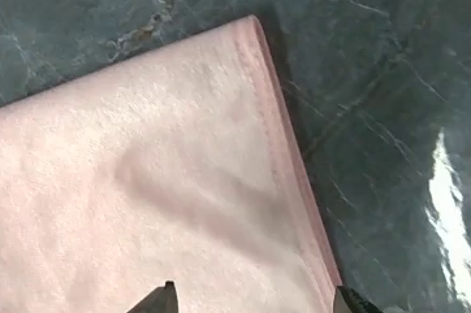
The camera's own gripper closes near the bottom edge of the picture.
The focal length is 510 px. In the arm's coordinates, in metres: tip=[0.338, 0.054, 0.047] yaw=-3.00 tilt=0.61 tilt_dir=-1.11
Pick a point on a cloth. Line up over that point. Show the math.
Cloth: pixel (11, 230)
Going straight down, the gripper lands at: (277, 258)
Error right in the image ≈ -0.108 m
Error up in the image ≈ 0.004 m
Image right, in the arm's axes = (cos(yaw), sin(yaw)) = (cos(-3.00), sin(-3.00)) = (-0.990, -0.141)
Image up, in the arm's axes = (-sin(yaw), cos(yaw)) = (0.141, -0.990)
Move = error right × image right + error up × image up = -0.108 × (-0.990, -0.141) + 0.004 × (0.141, -0.990) = (0.107, 0.011) m
Target = tip + move = (0.338, 0.054) + (0.107, 0.011) = (0.445, 0.065) m
Length of the move = √(0.107² + 0.011²) = 0.108 m
Lined up to begin with (within 0.02 m)? 0.108 ≥ 0.02, so no
